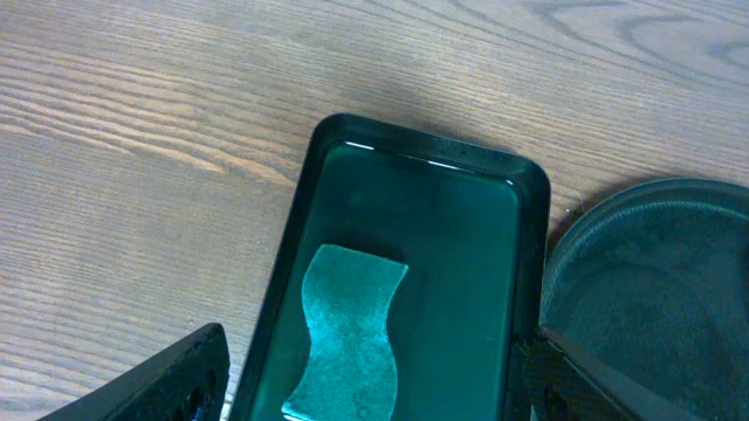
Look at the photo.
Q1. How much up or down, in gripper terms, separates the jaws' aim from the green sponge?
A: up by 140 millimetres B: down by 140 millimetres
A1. B

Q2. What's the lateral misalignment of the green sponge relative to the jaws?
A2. left by 19 millimetres

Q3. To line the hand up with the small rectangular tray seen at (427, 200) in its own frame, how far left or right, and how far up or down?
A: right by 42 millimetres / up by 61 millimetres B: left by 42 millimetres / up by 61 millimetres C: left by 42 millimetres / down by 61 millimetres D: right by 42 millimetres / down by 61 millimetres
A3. D

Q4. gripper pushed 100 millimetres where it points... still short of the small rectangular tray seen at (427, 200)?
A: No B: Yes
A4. B

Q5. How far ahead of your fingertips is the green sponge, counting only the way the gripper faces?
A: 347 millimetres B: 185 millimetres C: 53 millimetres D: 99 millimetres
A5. D

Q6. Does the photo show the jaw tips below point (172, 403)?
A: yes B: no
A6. B

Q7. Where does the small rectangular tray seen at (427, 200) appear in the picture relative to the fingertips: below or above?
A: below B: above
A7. B

